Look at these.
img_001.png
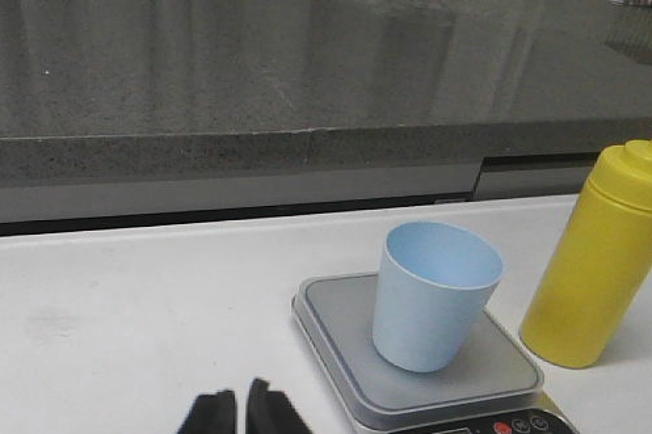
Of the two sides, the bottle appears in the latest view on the right.
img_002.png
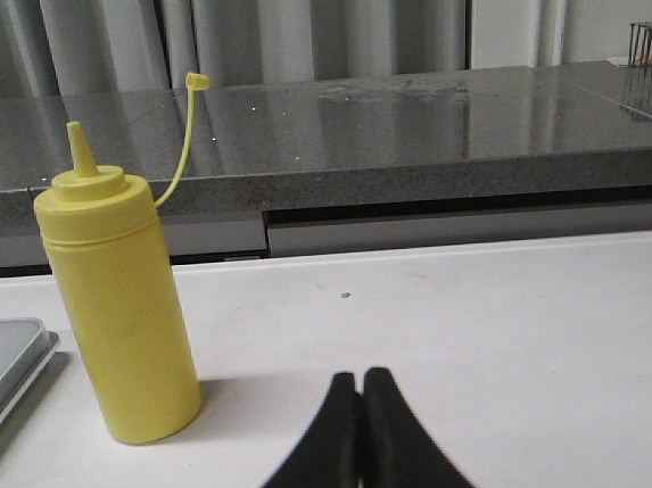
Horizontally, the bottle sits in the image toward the left.
